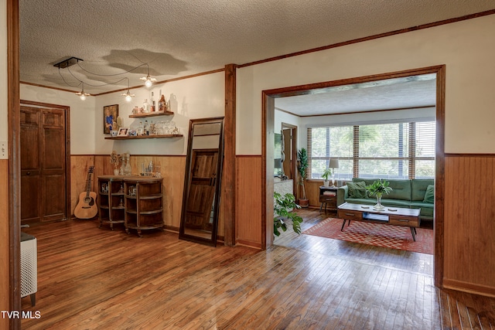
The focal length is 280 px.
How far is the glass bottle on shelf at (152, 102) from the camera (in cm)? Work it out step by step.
Edges: (153, 92), (152, 111)
True size ≈ 34.9 cm
Size in the image = sqrt((153 - 152)^2 + (111 - 92)^2) = 19 px
Distance from the camera = focal length * true size / size in the image = 280 * 34.9 / 19 = 514.3 cm
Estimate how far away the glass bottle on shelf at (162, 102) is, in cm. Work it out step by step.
Edges: (162, 94), (162, 111)
True size ≈ 29.1 cm
Size in the image = 111 - 94 = 17 px
Distance from the camera = focal length * true size / size in the image = 280 * 29.1 / 17 = 479.3 cm
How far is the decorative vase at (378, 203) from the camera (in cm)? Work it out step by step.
Edges: (376, 193), (379, 210)
True size ≈ 32.5 cm
Size in the image = sqrt((379 - 376)^2 + (210 - 193)^2) = 17 px
Distance from the camera = focal length * true size / size in the image = 280 * 32.5 / 17 = 535.3 cm
